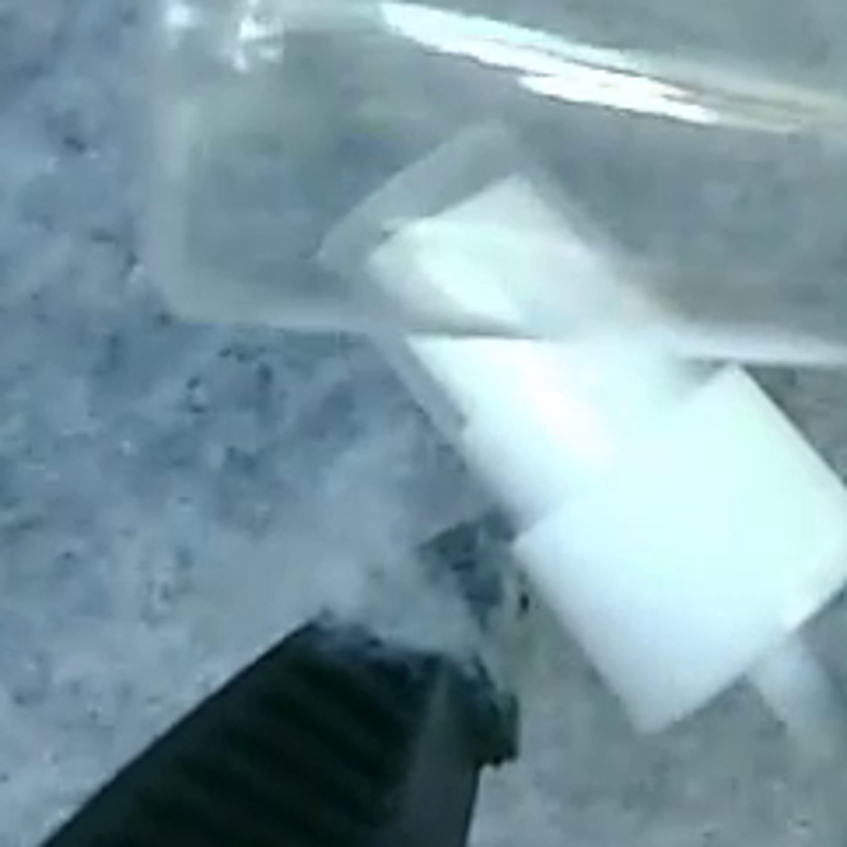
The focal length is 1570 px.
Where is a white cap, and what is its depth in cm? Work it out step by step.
Pixel: (684, 523)
Edge pixels: (516, 551), (724, 368)
Apparent span = sqrt((724 - 516)^2 + (551 - 368)^2) = 277 px
Real span ≈ 2.1 cm
Distance from the camera = focal length * real span / apparent span = 1570 * 2.1 / 277 = 11.9 cm
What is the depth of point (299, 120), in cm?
11.7
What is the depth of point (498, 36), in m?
0.110
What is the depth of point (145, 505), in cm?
14.2
